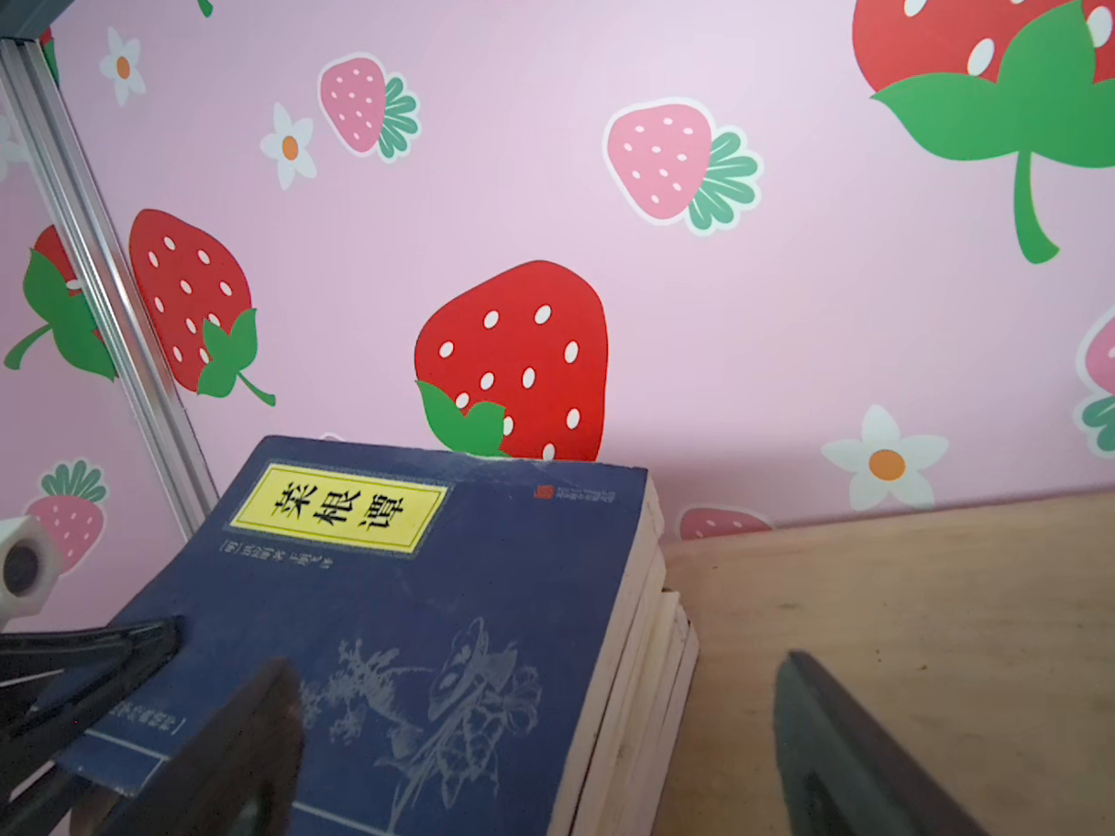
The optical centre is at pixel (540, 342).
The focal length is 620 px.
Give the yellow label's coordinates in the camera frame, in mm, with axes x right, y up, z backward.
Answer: (-89, -62, -249)
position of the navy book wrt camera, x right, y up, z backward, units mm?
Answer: (-33, -76, -209)
